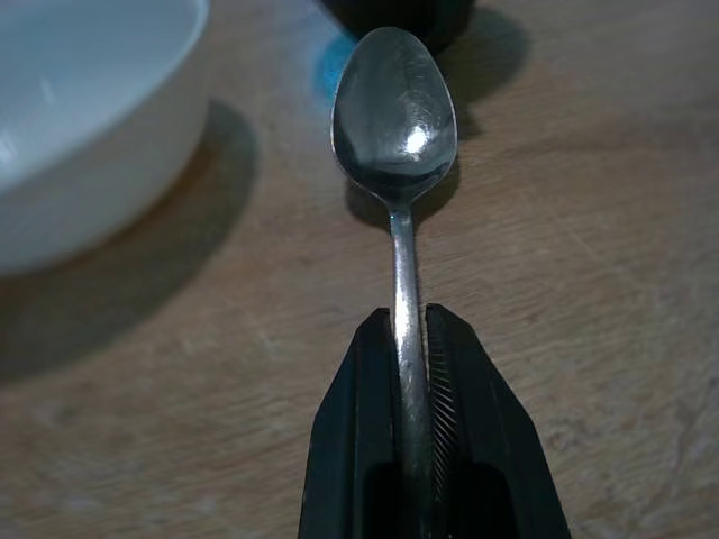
Comparing how far the point at [649, 138] and the point at [549, 504] are from the camera, the farther is the point at [649, 138].
Between the metal spoon at [396, 107] and the point at [256, 502], the lens is nearest to the point at [256, 502].
In the depth comparison of the point at [625, 270] and the point at [518, 181], the closer one is the point at [625, 270].
Seen from the camera, the point at [458, 419] lies at a depth of 7.1cm.
